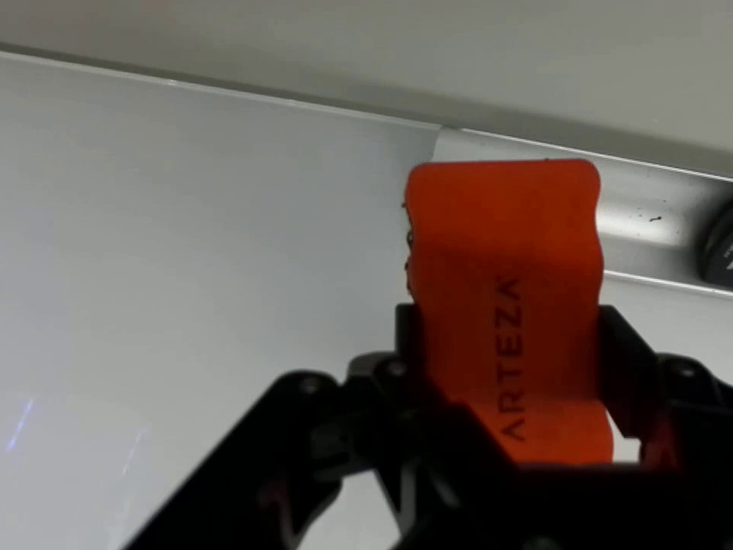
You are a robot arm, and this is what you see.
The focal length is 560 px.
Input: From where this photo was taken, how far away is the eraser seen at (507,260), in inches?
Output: Roughly 6.2 inches from the viewpoint.
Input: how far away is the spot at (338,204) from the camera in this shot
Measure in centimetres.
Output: Its depth is about 32.2 centimetres.
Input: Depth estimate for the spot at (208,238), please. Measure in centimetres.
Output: About 33.0 centimetres from the camera.
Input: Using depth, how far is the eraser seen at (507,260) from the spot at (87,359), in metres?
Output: Around 0.287 metres, point to point.
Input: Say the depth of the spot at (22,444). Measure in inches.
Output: I'd say 14.1 inches.
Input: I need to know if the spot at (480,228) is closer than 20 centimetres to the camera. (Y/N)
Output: Y
